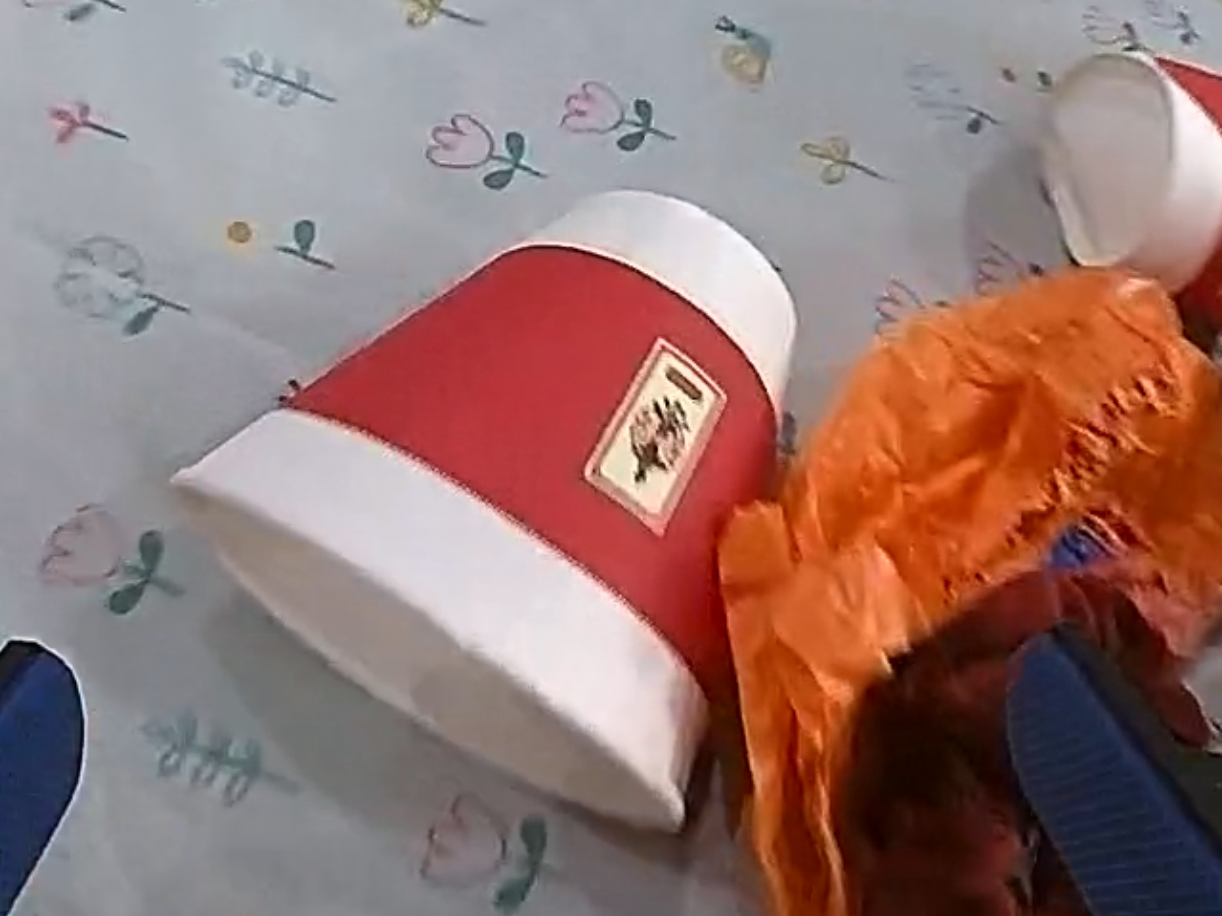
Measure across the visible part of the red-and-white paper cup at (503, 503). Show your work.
Physical size ≈ 9.5 cm
Endpoints: (397, 708), (663, 196)
Size in pixels = √((663 - 397)² + (708 - 196)²) = 577 px
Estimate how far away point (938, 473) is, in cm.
19.5
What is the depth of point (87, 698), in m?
0.170
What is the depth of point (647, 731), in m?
0.157
